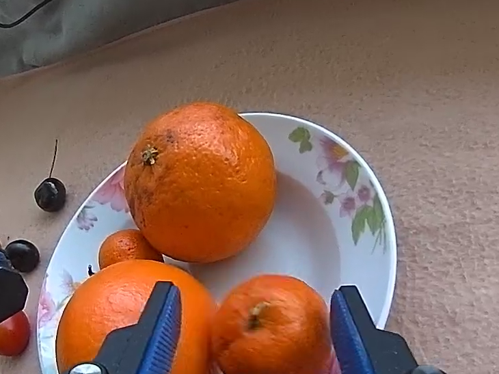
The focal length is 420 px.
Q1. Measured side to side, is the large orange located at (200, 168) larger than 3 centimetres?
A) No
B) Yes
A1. B) Yes

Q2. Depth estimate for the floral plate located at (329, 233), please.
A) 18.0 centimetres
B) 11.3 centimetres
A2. A) 18.0 centimetres

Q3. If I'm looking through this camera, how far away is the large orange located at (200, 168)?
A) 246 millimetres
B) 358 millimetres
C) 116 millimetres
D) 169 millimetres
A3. D) 169 millimetres

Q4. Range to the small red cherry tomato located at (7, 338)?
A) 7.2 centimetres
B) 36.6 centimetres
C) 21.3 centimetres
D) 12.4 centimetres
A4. C) 21.3 centimetres

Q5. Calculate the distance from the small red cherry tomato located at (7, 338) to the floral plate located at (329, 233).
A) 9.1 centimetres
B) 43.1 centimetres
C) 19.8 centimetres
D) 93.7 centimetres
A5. C) 19.8 centimetres

